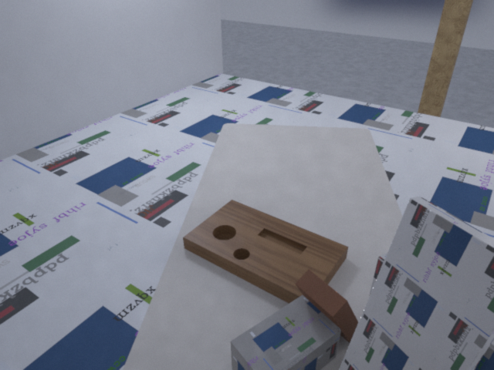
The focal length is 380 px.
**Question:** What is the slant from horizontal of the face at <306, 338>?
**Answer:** 0 deg

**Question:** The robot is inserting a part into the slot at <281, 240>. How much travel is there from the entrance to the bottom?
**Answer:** 7 mm

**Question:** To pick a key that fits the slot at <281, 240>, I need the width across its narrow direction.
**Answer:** 17 mm

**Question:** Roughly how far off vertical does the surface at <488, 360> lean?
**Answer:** 0 deg

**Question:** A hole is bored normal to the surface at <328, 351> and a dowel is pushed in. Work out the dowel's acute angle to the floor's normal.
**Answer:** 90 deg

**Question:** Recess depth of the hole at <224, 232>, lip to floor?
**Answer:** 16 mm

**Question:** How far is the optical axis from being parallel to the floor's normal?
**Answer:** 57 deg

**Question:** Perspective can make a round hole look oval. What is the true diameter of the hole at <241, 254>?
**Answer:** 21 mm

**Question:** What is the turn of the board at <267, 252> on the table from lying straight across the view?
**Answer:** 35 deg

